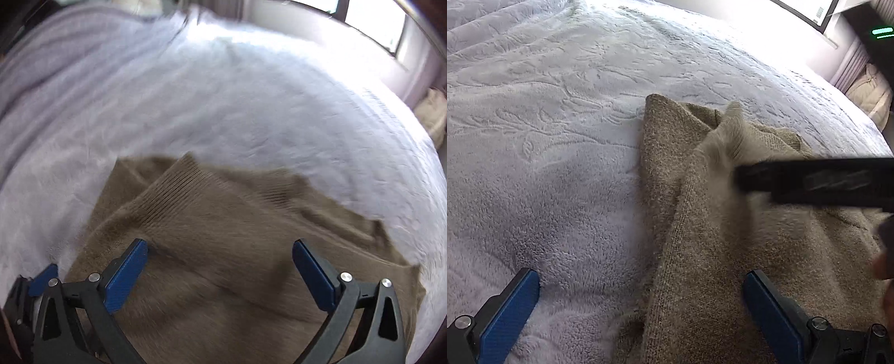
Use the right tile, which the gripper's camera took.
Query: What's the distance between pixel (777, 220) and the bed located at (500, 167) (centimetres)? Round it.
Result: 15 centimetres.
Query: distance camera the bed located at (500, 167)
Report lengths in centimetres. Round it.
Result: 10 centimetres.
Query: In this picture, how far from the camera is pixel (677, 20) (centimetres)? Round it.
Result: 66 centimetres.
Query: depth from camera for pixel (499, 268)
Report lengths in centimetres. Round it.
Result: 7 centimetres.
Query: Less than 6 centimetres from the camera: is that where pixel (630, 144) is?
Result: No.
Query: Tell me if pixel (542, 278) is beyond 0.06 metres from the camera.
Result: Yes.
